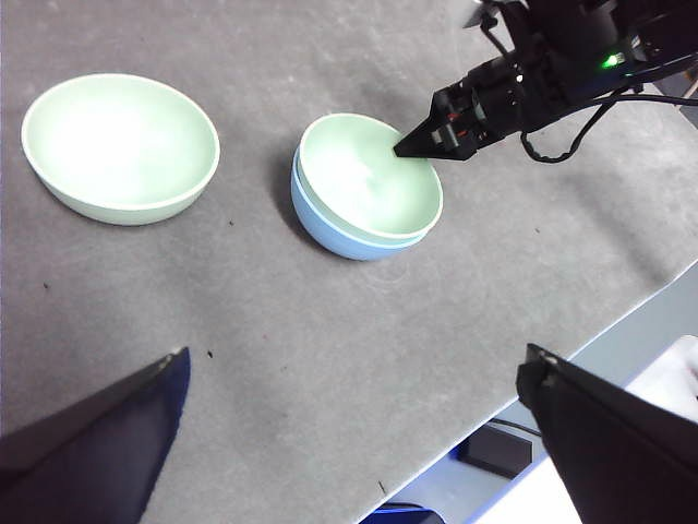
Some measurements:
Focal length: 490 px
Is the lone green bowl at (120, 149) or the point at (70, 271) the nearer one?
(1) the lone green bowl at (120, 149) (2) the point at (70, 271)
(2)
depth check: the point at (328, 66) vs the point at (91, 343), which is farther
(1) the point at (91, 343) (2) the point at (328, 66)
(2)
Give me the range from the camera to the point at (274, 308).
(1) 61 centimeters (2) 41 centimeters
(2)
Which one is closer to the lens, the point at (187, 84) or the point at (13, 466), in this image?
(1) the point at (187, 84) (2) the point at (13, 466)
(2)
Depth reading at the point at (634, 225)?
(1) 38 centimeters (2) 65 centimeters (3) 111 centimeters
(2)
I want to know how far the point at (13, 466) is from the lone green bowl at (120, 149).
(1) 67 centimeters (2) 24 centimeters (3) 40 centimeters (4) 112 centimeters
(3)
